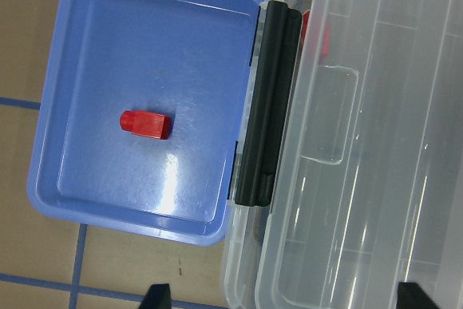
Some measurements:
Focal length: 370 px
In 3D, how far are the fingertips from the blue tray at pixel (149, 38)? about 16.5 in
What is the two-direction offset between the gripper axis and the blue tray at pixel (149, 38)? 6.1 in left / 6.9 in up
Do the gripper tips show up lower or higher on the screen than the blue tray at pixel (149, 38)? lower
